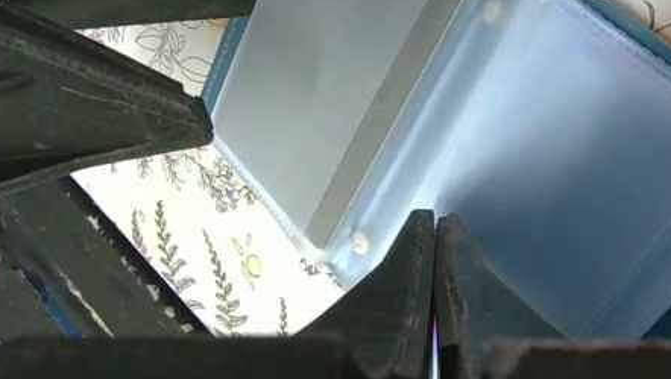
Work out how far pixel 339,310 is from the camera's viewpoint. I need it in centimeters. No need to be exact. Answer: It's roughly 9 cm from the lens.
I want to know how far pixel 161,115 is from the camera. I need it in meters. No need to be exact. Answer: Roughly 0.15 m from the viewpoint.
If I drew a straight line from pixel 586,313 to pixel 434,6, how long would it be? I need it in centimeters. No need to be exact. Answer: I'd say 7 cm.
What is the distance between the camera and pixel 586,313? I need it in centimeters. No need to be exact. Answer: Roughly 13 cm.
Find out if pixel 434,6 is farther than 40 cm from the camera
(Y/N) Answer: N
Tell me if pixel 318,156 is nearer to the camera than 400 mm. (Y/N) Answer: Y
